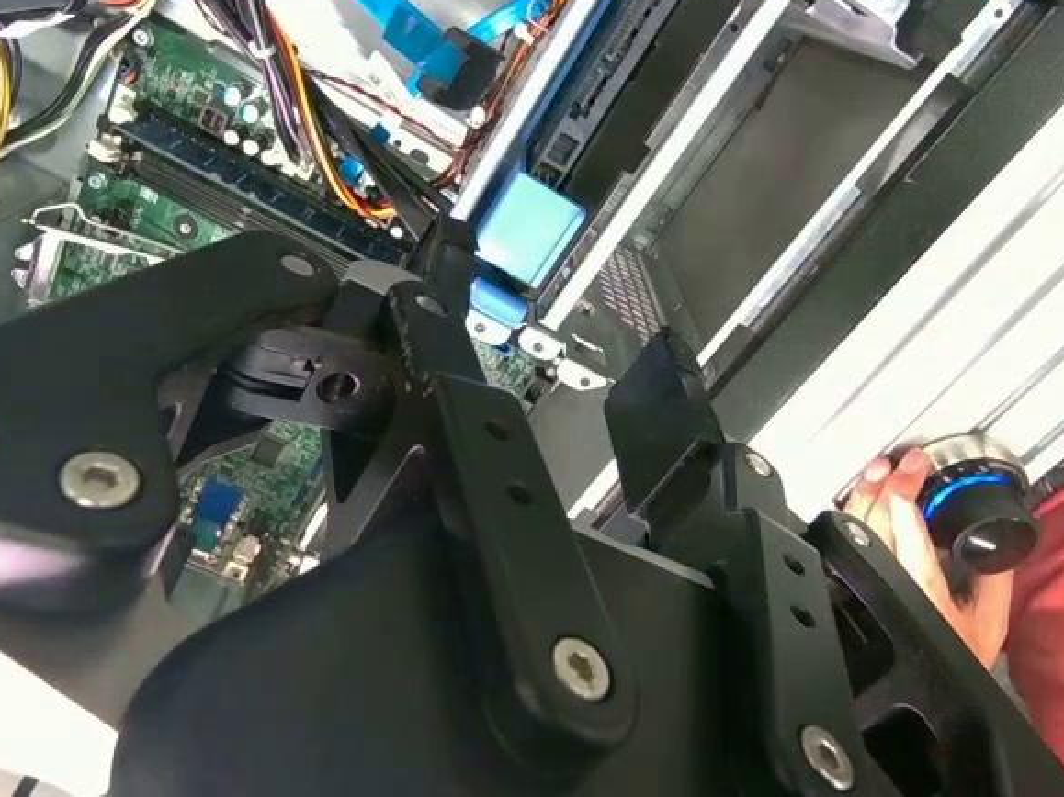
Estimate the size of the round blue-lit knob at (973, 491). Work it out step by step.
Physical size ≈ 7.5 cm
Edge pixels: (963, 436), (989, 571)
Apparent size = √((989 - 963)² + (571 - 436)²) = 137 px
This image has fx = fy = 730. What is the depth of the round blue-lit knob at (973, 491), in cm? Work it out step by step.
Distance = focal length · physical size / apparent size = 730 · 7.5 / 137 = 40.0 cm
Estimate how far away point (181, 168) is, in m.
0.327
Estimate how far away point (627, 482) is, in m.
0.129
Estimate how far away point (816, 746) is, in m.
0.066
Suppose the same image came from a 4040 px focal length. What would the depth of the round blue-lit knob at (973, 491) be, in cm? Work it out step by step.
Distance = focal length · physical size / apparent size = 4040 · 7.5 / 137 = 221.2 cm
